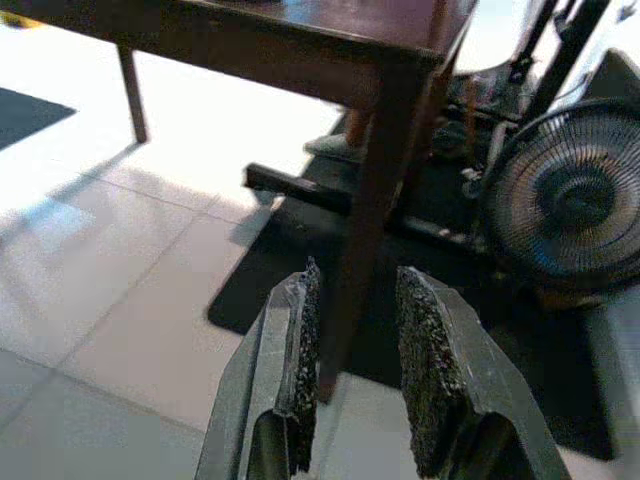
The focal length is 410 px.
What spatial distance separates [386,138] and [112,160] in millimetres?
1208

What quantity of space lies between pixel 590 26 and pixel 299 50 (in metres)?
0.784

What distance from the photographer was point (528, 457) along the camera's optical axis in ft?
0.199

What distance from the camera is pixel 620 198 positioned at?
23.81 inches

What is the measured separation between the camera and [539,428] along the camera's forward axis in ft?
0.211

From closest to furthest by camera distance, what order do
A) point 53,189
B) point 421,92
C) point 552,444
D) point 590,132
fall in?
point 552,444, point 421,92, point 590,132, point 53,189

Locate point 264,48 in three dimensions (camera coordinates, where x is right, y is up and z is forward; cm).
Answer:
(-5.6, 18.7, 40.6)

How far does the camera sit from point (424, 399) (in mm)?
80

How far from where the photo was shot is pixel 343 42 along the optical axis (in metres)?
0.377

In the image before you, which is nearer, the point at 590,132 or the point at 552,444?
the point at 552,444

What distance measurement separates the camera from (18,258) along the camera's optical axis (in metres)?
0.970

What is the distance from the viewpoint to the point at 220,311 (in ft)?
3.049

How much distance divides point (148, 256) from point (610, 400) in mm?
1112

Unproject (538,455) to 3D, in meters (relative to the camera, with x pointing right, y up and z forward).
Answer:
(0.033, -0.033, 0.061)

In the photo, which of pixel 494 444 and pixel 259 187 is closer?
pixel 494 444

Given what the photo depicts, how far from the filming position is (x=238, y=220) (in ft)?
3.911

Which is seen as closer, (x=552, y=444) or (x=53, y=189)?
(x=552, y=444)

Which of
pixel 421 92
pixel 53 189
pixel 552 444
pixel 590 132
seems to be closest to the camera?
pixel 552 444

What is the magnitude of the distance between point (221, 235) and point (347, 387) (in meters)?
0.545

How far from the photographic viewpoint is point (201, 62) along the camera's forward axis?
0.439m

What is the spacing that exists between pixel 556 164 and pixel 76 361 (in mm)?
955

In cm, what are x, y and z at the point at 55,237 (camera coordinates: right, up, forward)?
(-68.3, -0.8, 103.8)

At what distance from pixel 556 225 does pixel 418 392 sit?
2.222 ft
